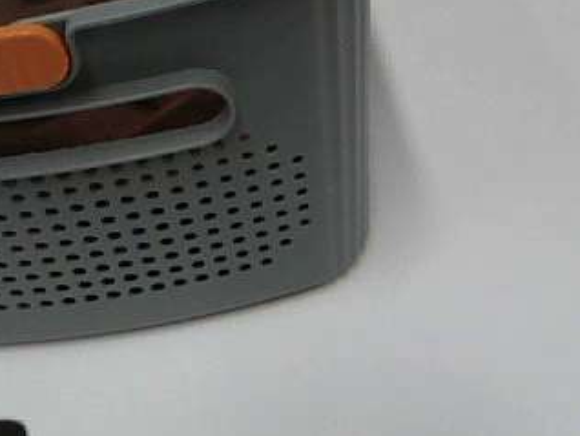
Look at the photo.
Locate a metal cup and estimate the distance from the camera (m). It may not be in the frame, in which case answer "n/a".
n/a
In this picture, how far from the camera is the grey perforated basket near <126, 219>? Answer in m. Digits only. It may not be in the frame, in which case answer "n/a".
0.379
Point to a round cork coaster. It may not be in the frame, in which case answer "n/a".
n/a
